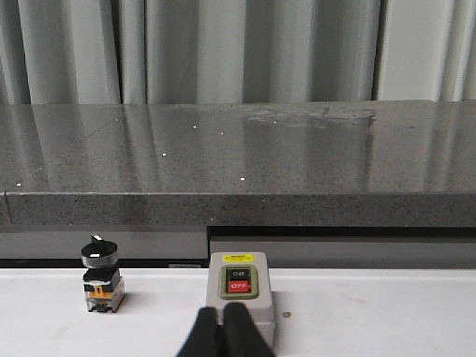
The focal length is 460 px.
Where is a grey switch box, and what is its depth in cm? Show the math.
Position in the image: (239, 275)
Edge pixels: (207, 298), (271, 298)
Size in pixels = 271 - 207 = 64 px
Actual size ≈ 5.4 cm
Distance from the camera = focal length · actual size / size in pixels = 460 · 5.4 / 64 = 38.8 cm
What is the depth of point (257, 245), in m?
0.535
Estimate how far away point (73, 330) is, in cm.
43.7
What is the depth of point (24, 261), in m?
0.564
